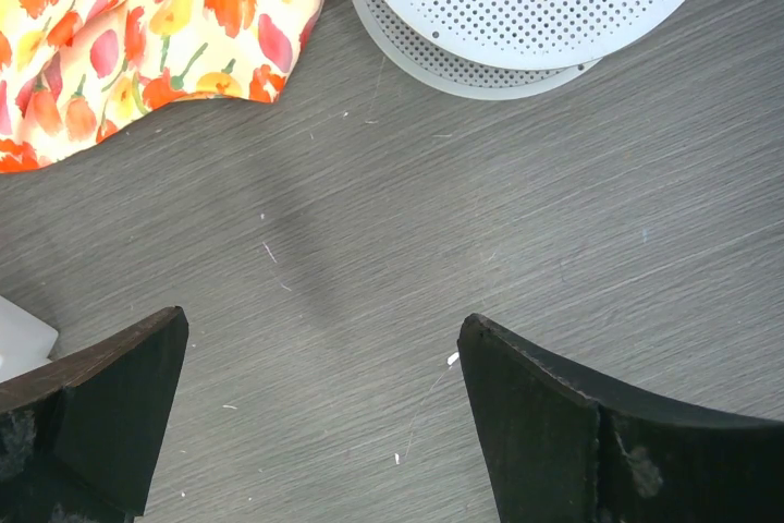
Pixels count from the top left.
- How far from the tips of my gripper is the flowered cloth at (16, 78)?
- 272 millimetres
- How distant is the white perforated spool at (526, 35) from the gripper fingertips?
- 195 millimetres
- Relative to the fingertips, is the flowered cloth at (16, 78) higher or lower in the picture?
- higher
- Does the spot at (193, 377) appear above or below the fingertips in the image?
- below
